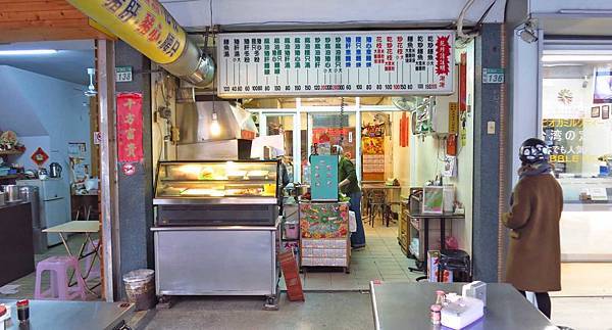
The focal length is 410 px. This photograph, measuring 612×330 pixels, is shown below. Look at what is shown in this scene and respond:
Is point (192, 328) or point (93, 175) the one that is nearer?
point (192, 328)

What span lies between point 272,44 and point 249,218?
1.82 meters

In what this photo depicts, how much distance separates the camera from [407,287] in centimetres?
241

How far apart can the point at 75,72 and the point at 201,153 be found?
331 centimetres

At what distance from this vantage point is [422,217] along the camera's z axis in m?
5.12

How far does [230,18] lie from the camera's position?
416 cm

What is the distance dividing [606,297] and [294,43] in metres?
4.26

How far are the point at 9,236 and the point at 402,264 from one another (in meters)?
5.24

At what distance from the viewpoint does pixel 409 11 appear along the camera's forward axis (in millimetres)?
4098

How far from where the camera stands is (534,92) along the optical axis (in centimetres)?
389

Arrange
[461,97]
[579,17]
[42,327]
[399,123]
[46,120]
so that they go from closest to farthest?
[42,327], [579,17], [461,97], [46,120], [399,123]

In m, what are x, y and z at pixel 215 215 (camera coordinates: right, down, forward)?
(-0.94, 0.52, 4.26)

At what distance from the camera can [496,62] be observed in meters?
4.07

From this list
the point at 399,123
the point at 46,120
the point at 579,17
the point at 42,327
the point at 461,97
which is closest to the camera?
the point at 42,327

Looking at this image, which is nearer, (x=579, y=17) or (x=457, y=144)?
(x=579, y=17)

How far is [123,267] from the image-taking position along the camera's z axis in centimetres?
432

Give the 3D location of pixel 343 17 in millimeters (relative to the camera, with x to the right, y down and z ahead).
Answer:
(375, -1481, 4102)

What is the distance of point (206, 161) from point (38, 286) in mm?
2175

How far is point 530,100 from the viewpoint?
3895 millimetres

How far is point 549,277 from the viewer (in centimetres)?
317

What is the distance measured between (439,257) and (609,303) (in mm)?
1723

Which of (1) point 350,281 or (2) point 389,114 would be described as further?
(2) point 389,114

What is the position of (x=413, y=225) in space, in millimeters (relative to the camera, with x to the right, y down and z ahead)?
(1532, 857, 5789)
